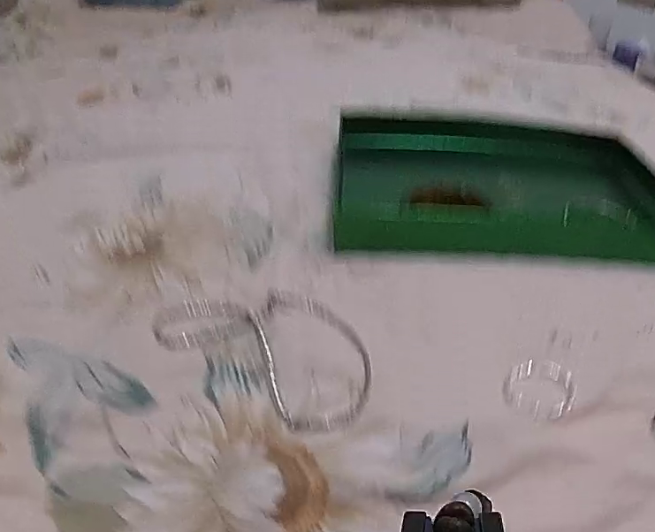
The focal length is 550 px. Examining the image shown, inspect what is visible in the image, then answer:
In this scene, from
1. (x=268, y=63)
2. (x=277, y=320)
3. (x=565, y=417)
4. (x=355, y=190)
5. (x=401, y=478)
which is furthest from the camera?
(x=268, y=63)

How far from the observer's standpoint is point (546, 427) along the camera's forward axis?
9.51 inches

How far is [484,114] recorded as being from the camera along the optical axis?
2.093ft

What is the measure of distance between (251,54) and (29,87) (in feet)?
1.43

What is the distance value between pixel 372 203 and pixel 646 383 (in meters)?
0.24

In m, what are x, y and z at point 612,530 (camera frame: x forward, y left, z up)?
(0.192, -0.121, -0.113)

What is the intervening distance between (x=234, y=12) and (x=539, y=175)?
3.598 feet

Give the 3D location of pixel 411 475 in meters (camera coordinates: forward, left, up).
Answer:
(0.222, -0.035, -0.090)

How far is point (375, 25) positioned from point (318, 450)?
112.6 centimetres

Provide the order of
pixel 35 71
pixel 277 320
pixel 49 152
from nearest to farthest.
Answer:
pixel 277 320 < pixel 49 152 < pixel 35 71

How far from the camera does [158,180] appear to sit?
0.47 meters

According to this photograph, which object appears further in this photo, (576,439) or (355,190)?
(355,190)

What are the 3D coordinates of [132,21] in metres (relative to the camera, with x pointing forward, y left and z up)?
(1.277, 0.537, 0.657)

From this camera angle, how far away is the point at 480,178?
474 mm

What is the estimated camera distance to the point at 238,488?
0.22 m

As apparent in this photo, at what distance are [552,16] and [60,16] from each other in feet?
4.41

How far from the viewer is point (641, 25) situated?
1.69 meters

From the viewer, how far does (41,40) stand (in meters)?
1.25

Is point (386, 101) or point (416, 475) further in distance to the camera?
point (386, 101)

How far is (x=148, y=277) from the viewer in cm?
34.9

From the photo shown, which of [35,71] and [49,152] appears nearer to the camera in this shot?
[49,152]

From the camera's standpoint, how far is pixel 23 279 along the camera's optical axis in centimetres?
35.9

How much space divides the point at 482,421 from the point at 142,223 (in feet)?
0.97
